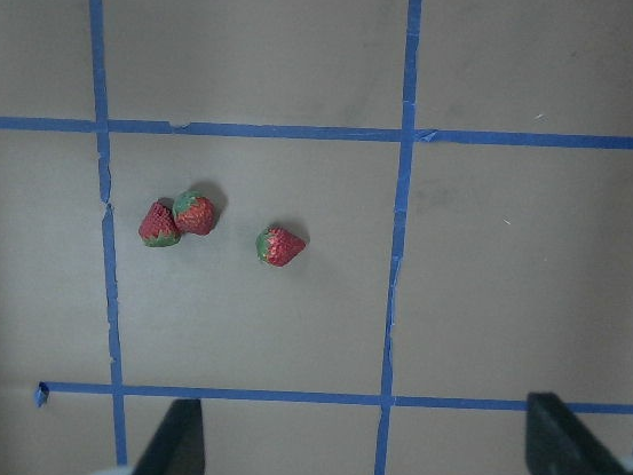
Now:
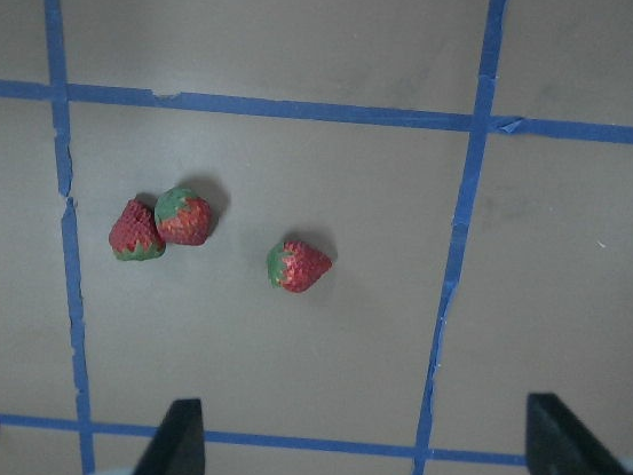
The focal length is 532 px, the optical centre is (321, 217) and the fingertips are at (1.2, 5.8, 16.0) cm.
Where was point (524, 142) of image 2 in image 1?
[441, 147]
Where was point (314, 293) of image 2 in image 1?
[293, 268]
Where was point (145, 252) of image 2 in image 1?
[166, 238]
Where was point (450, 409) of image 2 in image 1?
[405, 361]
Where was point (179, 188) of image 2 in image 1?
[190, 191]
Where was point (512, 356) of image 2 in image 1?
[450, 314]
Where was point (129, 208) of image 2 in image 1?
[154, 208]
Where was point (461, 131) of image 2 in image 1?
[394, 141]
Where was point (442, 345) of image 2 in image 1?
[395, 307]
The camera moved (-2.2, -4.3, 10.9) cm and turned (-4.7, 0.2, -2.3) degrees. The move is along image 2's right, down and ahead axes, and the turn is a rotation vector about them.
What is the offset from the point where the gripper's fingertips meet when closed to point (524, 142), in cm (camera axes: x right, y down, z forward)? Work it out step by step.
Match in image 1: (441, 147)
Lens distortion: small
Corrected for the turn = (441, 147) rotated by (4.7, -0.2, 2.3) degrees = (444, 107)
Parallax in x = 444 - 524 = -80 px
Pixels from centre = 444 - 321 = 123 px
Depth = (focal length · move right - pixels from centre · move ahead) / parallax = (532 · (-2.2) - 123 · 10.9) / (-80) = (-1170.4 - 1340.7) / (-80) = -2511.1 / (-80) = 31.4 cm
Right of the camera = (x - centre x) · depth / focal length = (524 - 321) · 31.4 / 532 = 12.0 cm
Down from the camera = (y - centre y) · depth / focal length = (142 - 217) · 31.4 / 532 = -4.4 cm
Offset = (right, down, depth) - fingertips = (12.0, -4.4, 31.4) - (1.2, 5.8, 16.0) = (10.8, -10.2, 15.4) cm
Would closing now pinch that exact spot? no
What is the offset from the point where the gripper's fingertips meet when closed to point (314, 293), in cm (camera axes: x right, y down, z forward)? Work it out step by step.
Match in image 1: (293, 268)
Lens distortion: small
Corrected for the turn = (293, 268) rotated by (4.7, -0.2, 2.3) degrees = (290, 223)
Parallax in y = 223 - 293 = -70 px
Pixels from centre = 223 - 217 = 6 px
Depth = (focal length · move down - pixels from centre · move ahead) / parallax = (532 · (-4.3) - 6 · 10.9) / (-70) = (-2287.6 - 65.4) / (-70) = -2353 / (-70) = 33.6 cm
Right of the camera = (x - centre x) · depth / focal length = (314 - 321) · 33.6 / 532 = -0.4 cm
Down from the camera = (y - centre y) · depth / focal length = (293 - 217) · 33.6 / 532 = 4.8 cm
Offset = (right, down, depth) - fingertips = (-0.4, 4.8, 33.6) - (1.2, 5.8, 16.0) = (-1.6, -1.0, 17.6) cm
Would closing now pinch that exact spot? no
